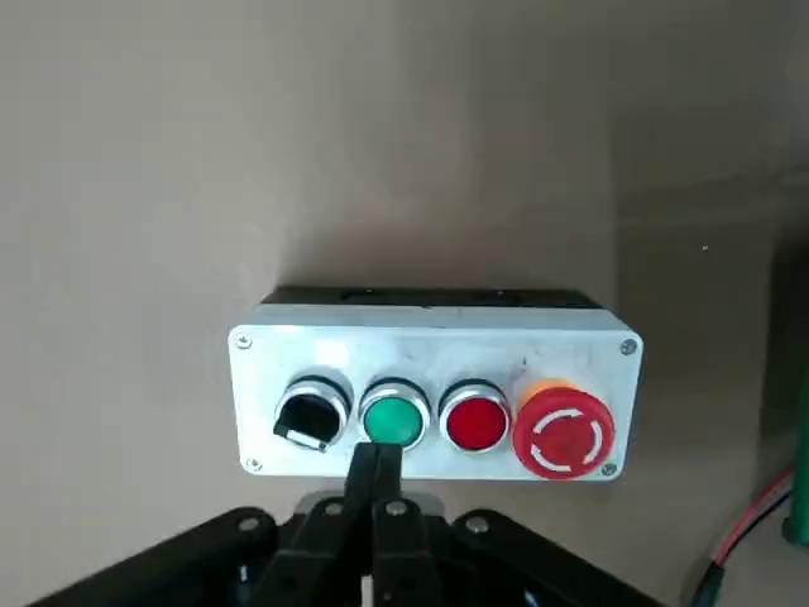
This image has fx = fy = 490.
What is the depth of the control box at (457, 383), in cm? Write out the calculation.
Physical span ≈ 16.8 cm
Endpoints: (232, 381), (637, 386)
Span in pixels = √((637 - 232)² + (386 - 381)²) = 405 px
Depth = focal length × physical span / span in pixels = 490 × 16.8 / 405 = 20.3 cm
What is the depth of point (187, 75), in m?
0.23
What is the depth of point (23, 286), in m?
0.26
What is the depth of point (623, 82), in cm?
23.1
